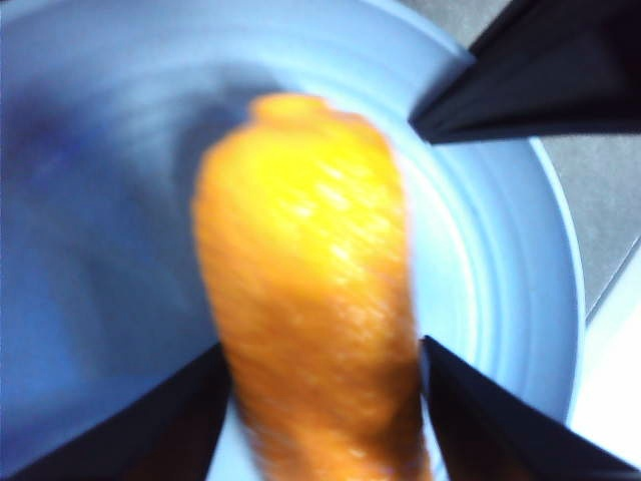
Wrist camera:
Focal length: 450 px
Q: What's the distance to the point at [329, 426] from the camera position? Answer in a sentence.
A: In this image, the depth of the point at [329, 426] is roughly 3.9in.
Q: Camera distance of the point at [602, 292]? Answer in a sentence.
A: The point at [602, 292] sits 10.6in from the camera.
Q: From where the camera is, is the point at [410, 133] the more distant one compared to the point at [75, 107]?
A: yes
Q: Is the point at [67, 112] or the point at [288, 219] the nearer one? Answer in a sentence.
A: Measured from the camera, the closer of the point at [67, 112] and the point at [288, 219] is the point at [288, 219].
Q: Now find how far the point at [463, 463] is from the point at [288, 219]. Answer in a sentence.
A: A straight line from the point at [288, 219] to the point at [463, 463] would be 2.4in long.
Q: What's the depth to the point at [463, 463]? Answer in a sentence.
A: The z-distance from the camera to the point at [463, 463] is 3.7in.
